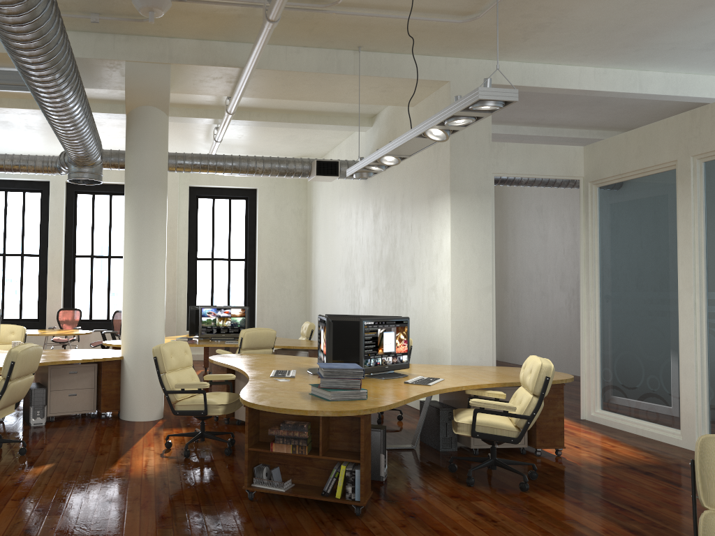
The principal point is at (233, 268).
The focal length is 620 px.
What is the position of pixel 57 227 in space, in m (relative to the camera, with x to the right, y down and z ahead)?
(-3.88, -0.88, 13.62)

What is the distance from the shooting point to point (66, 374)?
717cm

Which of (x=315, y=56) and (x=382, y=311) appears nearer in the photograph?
(x=315, y=56)

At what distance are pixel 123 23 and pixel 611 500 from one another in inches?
250

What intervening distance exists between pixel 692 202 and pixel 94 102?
7795 mm

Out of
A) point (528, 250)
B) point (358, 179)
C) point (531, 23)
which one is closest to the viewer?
point (531, 23)

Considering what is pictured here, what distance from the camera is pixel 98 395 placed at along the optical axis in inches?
290

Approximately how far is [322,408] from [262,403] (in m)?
0.42

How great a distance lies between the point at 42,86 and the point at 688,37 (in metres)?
7.02

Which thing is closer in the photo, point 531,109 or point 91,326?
point 531,109

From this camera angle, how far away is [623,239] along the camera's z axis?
7.21m

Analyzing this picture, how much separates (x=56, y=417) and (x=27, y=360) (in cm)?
215

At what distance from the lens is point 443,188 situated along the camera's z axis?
770 cm

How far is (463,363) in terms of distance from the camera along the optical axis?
7.46 m

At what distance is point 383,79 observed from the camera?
7550mm

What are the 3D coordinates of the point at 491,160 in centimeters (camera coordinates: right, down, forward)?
(317, -133, 762)

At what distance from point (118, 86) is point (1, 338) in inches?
151

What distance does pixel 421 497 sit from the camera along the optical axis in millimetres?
4590

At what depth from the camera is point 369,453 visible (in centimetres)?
435

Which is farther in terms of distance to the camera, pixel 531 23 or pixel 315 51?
pixel 315 51

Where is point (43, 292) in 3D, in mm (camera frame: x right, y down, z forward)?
(-4210, 549, 13710)

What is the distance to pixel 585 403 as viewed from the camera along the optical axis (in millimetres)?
7675

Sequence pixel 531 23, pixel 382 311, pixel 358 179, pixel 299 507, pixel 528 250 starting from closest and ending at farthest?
pixel 299 507 < pixel 531 23 < pixel 382 311 < pixel 358 179 < pixel 528 250
